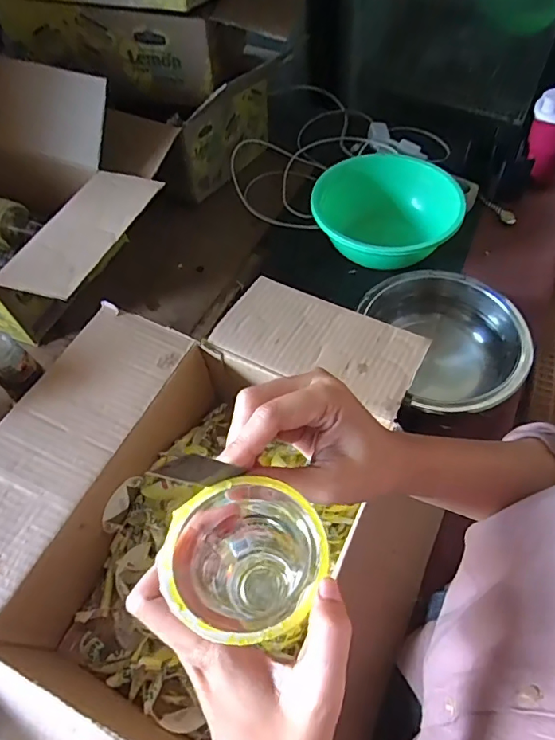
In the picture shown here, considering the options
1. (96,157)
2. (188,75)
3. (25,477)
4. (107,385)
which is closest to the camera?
(25,477)

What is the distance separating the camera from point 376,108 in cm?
122.7

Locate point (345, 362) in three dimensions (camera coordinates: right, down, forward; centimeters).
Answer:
(7.6, -0.8, 53.4)

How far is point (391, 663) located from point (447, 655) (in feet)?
0.52

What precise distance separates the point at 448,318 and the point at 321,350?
0.25 m

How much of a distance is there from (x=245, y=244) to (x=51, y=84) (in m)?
0.34

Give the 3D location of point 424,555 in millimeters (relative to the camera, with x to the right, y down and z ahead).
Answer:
(150, 188, 476)

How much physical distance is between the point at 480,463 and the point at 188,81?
0.78 meters

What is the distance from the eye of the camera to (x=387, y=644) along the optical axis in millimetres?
451

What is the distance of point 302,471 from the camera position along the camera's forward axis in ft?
0.81

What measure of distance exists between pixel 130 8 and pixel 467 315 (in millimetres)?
638

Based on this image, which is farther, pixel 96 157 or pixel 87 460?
pixel 96 157

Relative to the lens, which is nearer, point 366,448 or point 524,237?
point 366,448

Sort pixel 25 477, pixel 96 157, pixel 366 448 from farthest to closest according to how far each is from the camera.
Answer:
pixel 96 157
pixel 25 477
pixel 366 448

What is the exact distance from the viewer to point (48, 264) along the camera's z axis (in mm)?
632

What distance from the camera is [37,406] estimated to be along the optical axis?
0.51 meters

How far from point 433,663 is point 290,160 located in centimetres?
84.9

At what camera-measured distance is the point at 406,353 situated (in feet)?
1.77

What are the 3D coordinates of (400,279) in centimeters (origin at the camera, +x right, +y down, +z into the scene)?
(17.2, -12.3, 67.1)

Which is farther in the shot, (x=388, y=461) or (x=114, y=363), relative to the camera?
(x=114, y=363)

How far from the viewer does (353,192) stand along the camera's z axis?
0.82 m

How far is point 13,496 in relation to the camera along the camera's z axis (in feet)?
1.52

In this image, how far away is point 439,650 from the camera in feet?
1.05
